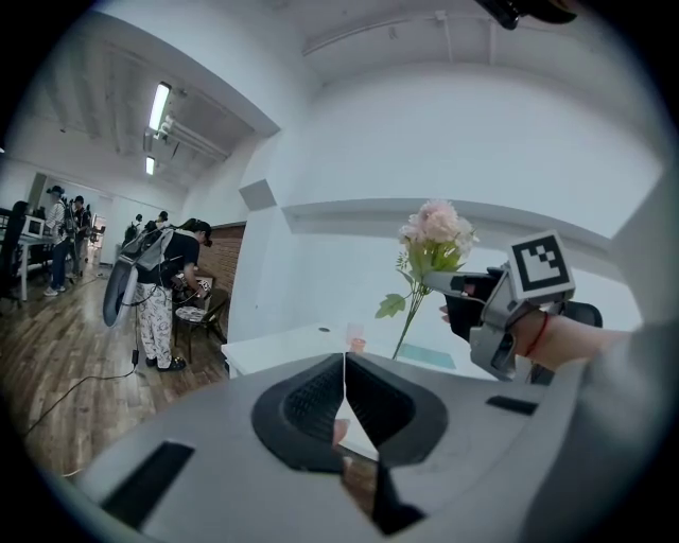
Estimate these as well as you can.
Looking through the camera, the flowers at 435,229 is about 20 cm away.
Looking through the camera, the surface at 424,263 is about 24 cm away.
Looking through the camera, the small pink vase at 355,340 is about 46 cm away.
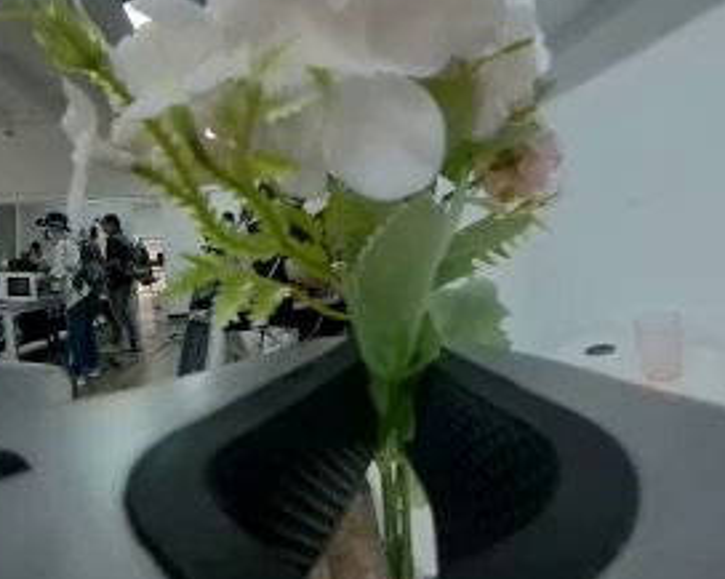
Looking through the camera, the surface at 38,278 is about 318 cm away.
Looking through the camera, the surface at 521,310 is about 123 cm away.
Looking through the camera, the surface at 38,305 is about 333 cm away.
